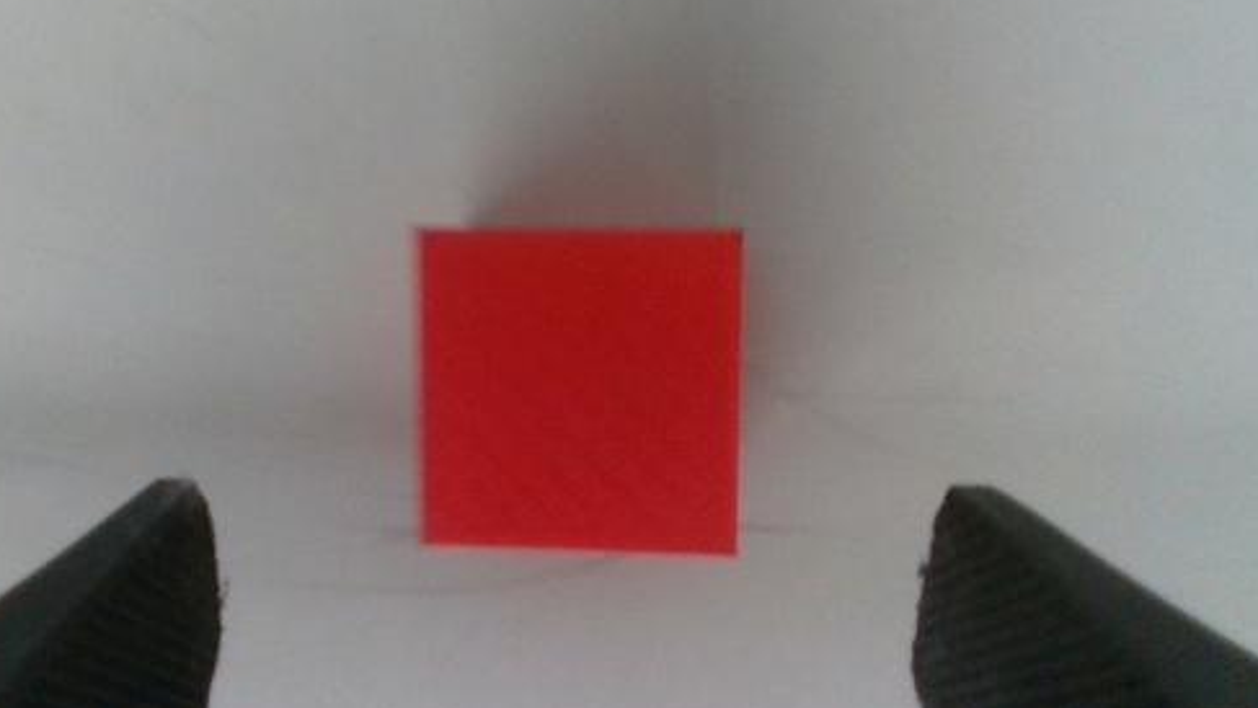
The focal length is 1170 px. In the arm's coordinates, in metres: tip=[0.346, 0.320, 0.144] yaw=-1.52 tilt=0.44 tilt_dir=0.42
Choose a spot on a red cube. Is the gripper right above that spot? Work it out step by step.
Red cube: at (579, 319)
Spot straight below the gripper: (609, 489)
Error right in the image ≈ -0.005 m
Error up in the image ≈ 0.025 m
Image right, in the arm's axes = (cos(yaw), sin(yaw)) = (cos(-1.52), sin(-1.52)) = (0.051, -0.999)
Image up, in the arm's axes = (-sin(yaw), cos(yaw)) = (0.999, 0.051)
Move = error right × image right + error up × image up = -0.005 × (0.051, -0.999) + 0.025 × (0.999, 0.051) = (0.025, 0.006) m
New position = tip + move = (0.346, 0.320) + (0.025, 0.006) = (0.371, 0.326) m
Distance to move = √(0.025² + 0.006²) = 0.026 m
Lined up (within 0.02 m)? 0.026 ≥ 0.02, so no
